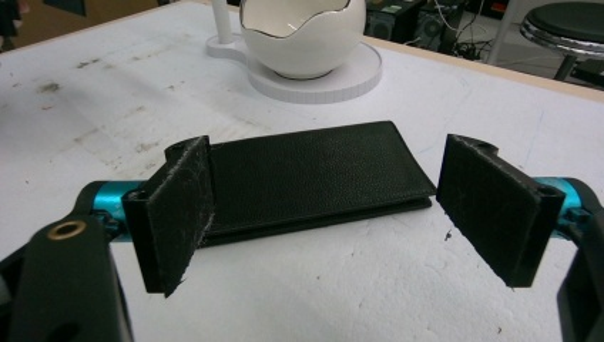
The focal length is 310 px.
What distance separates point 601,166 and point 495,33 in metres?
2.302

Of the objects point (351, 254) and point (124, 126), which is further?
point (124, 126)

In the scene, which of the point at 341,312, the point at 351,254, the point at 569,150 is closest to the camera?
the point at 341,312

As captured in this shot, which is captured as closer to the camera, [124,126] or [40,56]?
[124,126]

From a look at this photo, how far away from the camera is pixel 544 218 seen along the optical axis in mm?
70

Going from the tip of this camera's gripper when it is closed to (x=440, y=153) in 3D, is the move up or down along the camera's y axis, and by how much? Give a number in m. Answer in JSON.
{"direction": "up", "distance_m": 0.022}

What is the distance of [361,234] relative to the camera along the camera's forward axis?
0.212 meters

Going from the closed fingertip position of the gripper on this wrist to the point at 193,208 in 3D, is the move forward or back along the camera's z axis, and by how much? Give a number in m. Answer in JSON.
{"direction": "back", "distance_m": 0.022}

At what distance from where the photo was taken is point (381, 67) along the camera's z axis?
36.7cm

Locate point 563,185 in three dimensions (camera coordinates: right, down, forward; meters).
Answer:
(0.069, 0.004, 0.081)

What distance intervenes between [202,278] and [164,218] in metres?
0.133

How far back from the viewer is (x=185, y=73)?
0.401 m

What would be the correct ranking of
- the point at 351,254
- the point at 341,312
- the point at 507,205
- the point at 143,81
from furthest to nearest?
the point at 143,81, the point at 351,254, the point at 341,312, the point at 507,205

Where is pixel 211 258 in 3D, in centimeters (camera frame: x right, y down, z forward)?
(-5.9, 5.8, 20.3)

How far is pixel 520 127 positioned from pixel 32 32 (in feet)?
6.596

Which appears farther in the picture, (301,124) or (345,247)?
(301,124)

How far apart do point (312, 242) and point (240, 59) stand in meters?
0.303

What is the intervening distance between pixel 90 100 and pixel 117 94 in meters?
0.030

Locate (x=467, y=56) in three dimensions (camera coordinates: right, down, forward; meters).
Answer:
(0.960, -0.660, 1.777)

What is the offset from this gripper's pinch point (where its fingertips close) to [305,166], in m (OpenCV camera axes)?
(-0.006, -0.010, 0.124)

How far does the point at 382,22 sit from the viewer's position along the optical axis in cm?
145.9

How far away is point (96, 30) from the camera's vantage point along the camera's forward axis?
21.26 inches

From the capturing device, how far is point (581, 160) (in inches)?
10.07

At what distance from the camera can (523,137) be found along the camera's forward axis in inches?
11.03

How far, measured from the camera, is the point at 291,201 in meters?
0.212

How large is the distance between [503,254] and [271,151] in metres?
0.190

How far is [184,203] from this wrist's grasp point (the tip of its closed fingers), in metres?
0.049
